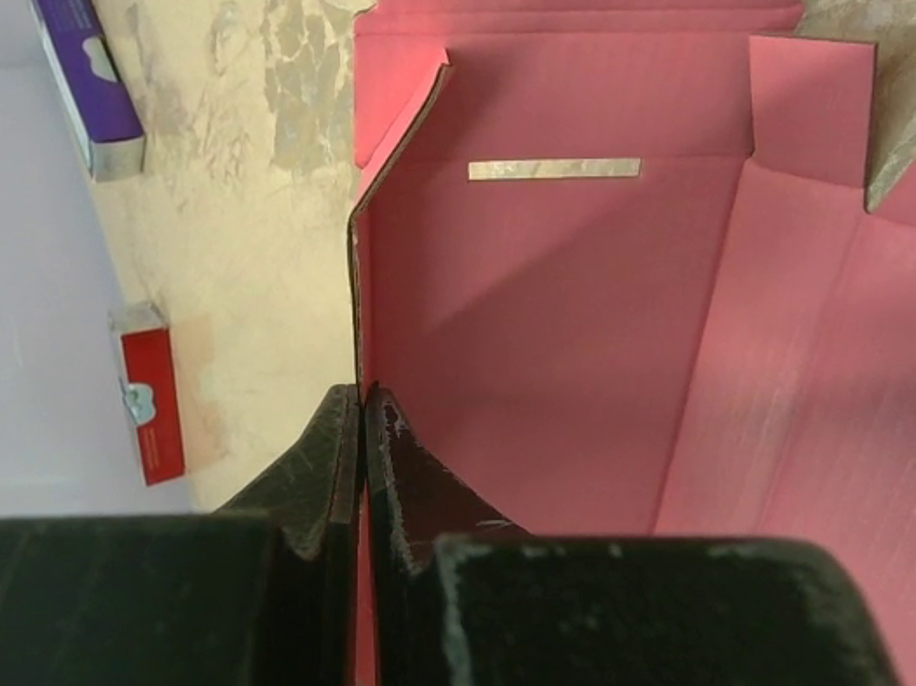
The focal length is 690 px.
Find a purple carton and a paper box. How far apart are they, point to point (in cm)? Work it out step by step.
Purple carton: at (100, 109), depth ≈ 51.5 cm
Paper box: at (674, 346), depth ≈ 15.6 cm
Difference in the image plane ≈ 32.0 cm
Depth difference = 51.5 - 15.6 = 35.9 cm
Straight-line distance = √(difference in the image plane² + depth difference²) = √(32.0² + 35.9²) = 48.1 cm
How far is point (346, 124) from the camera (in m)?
0.267
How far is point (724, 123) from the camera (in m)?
0.133
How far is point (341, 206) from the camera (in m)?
0.286
